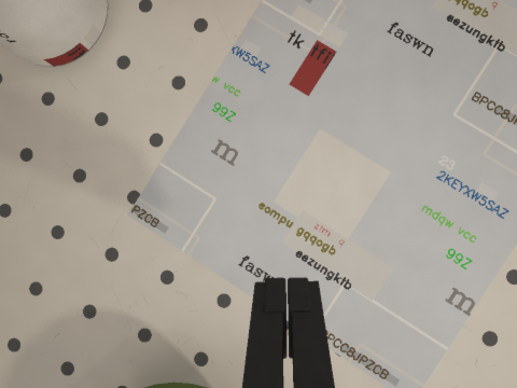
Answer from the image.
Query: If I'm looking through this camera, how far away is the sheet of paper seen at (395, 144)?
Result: 9.3 in
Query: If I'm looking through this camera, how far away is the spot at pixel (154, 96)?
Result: 9.8 in
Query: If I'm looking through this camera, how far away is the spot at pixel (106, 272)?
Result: 9.8 in
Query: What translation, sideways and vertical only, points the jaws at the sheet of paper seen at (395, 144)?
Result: 2.6 in right, 2.1 in up
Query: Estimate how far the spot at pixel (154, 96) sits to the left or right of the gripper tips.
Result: 3.3 in left
